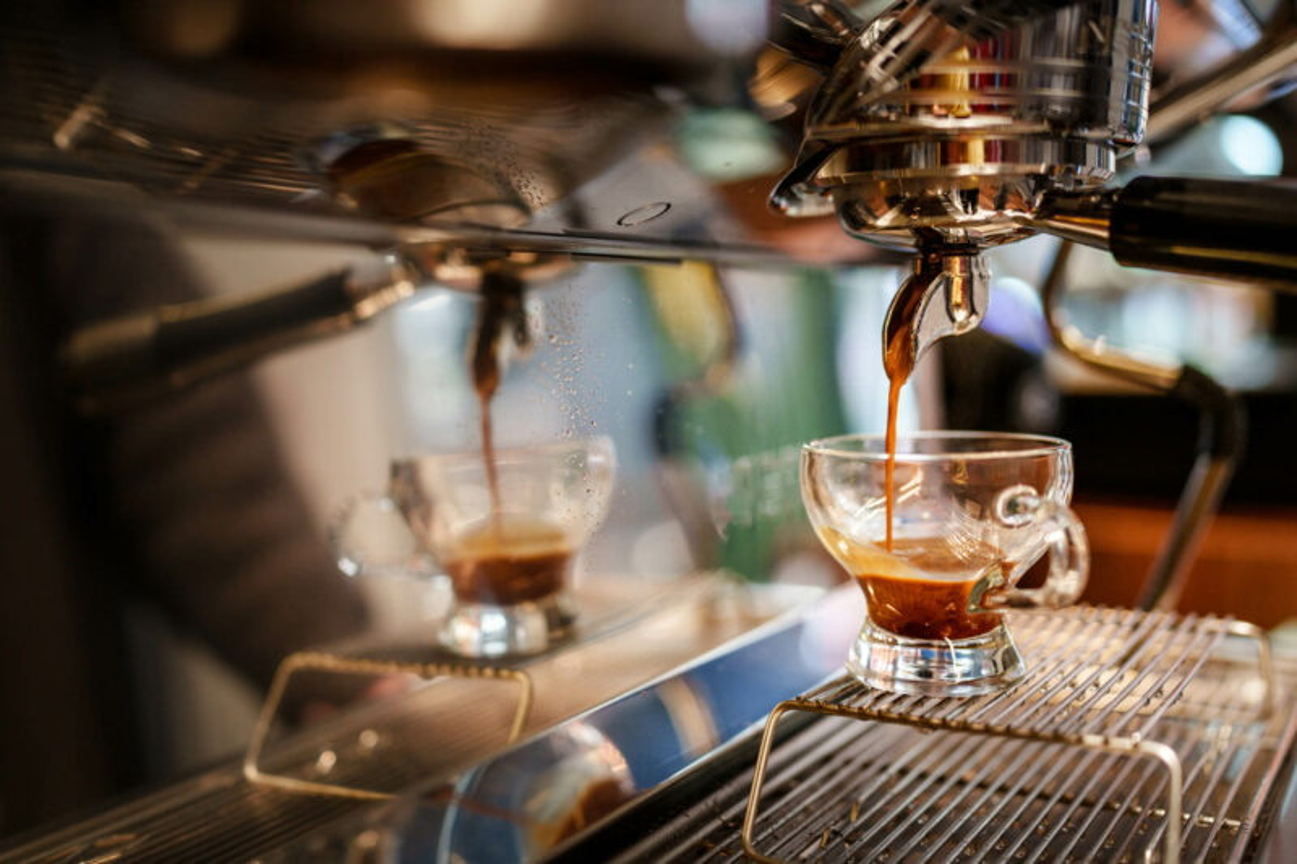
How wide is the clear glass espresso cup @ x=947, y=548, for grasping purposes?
0.063 m
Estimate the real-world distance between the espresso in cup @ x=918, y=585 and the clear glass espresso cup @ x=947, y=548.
0.012 m
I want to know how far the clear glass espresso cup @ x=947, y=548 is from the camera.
0.418 m
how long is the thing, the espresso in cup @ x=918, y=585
0.046 m
